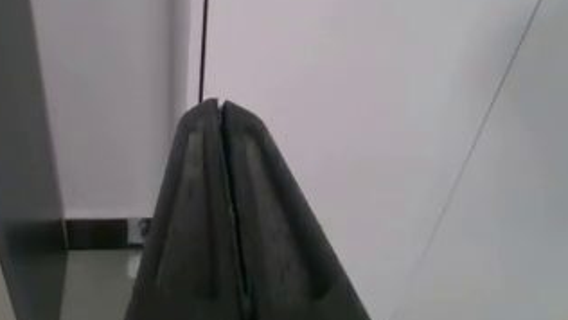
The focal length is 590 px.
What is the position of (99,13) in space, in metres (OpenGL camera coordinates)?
(-0.209, 0.167, -0.637)

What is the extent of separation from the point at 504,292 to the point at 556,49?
320 mm

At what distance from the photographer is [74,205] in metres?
0.807

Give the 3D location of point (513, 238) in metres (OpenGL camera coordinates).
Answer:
(0.216, -0.075, -0.617)

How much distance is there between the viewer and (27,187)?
0.593m

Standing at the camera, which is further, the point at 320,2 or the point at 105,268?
the point at 105,268

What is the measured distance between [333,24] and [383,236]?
0.798 feet

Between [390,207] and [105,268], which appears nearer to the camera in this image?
[390,207]

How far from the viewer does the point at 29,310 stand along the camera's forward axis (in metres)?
0.579

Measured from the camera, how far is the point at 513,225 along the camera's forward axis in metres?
0.603

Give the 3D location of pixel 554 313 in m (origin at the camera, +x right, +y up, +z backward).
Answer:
(0.299, -0.174, -0.730)

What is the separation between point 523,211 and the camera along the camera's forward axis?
59.0 cm

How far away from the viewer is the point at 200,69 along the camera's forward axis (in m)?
0.422

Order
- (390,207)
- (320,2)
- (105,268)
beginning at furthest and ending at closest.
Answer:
(105,268) > (390,207) > (320,2)

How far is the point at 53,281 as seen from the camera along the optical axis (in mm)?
722

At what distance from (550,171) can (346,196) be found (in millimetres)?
178

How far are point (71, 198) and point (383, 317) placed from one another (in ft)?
1.441

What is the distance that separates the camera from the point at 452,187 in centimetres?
55.2

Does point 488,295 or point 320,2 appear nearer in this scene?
point 320,2

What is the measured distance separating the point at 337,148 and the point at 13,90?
0.313 m

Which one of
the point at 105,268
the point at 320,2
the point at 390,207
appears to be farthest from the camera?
the point at 105,268

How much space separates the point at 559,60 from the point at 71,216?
0.632 meters

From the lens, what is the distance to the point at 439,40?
1.442ft
